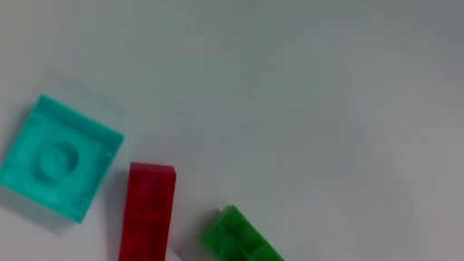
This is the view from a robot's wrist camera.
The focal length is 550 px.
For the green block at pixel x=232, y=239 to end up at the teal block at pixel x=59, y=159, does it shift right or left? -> Left
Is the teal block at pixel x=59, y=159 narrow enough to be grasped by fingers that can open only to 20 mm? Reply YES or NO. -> NO
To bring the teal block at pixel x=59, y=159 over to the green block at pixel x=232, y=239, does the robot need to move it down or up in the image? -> Down
